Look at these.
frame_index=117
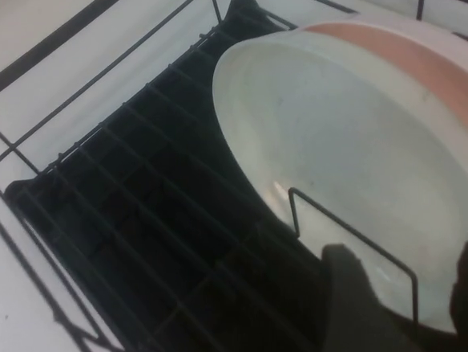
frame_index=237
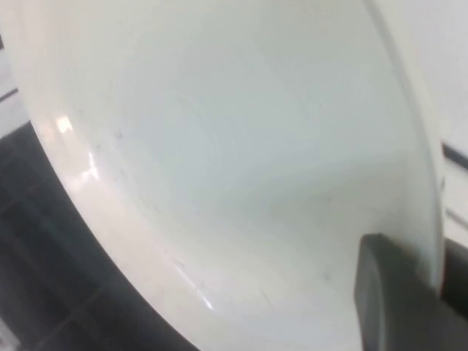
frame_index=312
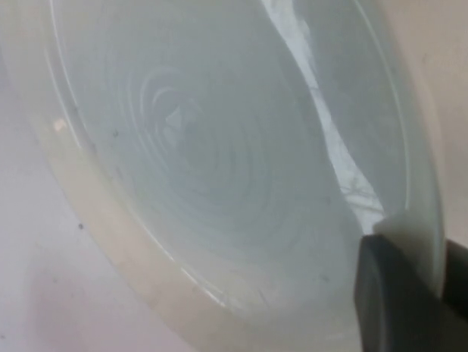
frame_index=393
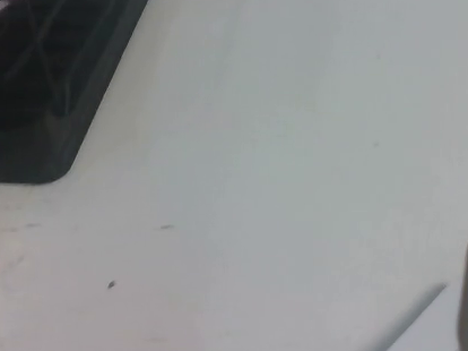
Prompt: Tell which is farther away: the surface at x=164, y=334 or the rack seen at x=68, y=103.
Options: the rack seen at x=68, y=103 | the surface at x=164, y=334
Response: the rack seen at x=68, y=103

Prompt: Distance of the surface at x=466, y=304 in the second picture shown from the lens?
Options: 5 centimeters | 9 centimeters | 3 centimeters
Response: 9 centimeters

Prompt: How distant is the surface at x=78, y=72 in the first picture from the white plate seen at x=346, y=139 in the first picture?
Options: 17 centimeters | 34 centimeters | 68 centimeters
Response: 34 centimeters

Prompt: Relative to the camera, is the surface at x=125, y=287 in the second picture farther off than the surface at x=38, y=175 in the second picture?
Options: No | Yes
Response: No

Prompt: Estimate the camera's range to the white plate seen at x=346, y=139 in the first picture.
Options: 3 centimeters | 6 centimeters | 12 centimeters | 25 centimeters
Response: 25 centimeters

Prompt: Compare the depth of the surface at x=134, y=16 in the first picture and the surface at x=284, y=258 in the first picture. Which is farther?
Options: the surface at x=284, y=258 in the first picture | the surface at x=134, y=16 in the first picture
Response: the surface at x=134, y=16 in the first picture

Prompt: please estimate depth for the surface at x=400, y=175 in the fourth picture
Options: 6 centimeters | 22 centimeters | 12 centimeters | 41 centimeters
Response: 41 centimeters

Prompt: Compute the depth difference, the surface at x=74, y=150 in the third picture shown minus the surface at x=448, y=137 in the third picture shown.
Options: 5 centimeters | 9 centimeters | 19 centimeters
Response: 5 centimeters

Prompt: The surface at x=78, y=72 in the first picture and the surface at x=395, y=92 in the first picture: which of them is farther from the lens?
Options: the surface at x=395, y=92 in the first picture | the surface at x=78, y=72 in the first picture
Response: the surface at x=78, y=72 in the first picture

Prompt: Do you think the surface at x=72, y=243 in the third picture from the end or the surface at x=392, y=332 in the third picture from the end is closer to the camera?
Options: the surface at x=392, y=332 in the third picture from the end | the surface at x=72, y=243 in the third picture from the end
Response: the surface at x=392, y=332 in the third picture from the end

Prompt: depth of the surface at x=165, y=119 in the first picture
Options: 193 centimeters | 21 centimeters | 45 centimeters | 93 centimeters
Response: 45 centimeters

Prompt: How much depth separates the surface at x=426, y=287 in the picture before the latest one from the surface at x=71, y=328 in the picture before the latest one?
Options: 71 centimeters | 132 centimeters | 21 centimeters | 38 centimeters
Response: 21 centimeters

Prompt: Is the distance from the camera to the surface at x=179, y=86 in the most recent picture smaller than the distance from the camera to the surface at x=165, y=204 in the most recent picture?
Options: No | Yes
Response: No

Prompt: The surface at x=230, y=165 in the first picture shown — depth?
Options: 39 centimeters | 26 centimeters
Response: 39 centimeters

